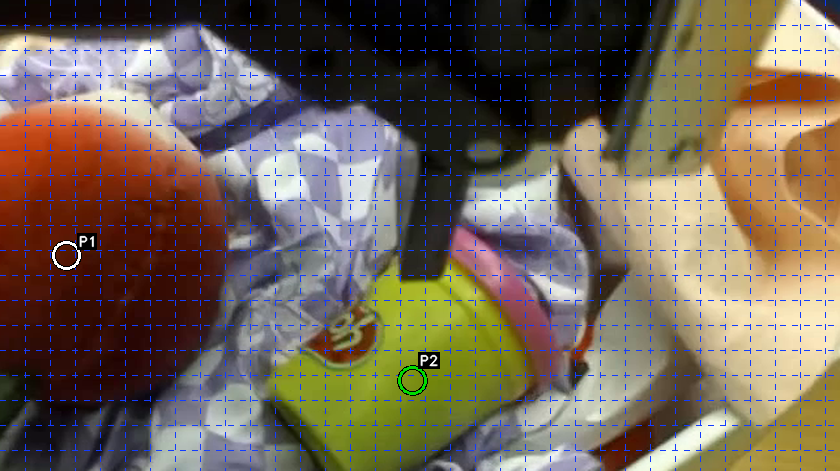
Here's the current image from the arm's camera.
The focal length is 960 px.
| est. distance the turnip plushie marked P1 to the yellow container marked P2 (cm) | 8.0 |
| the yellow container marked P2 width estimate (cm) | 3.8 |
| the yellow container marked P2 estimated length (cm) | 6.1 |
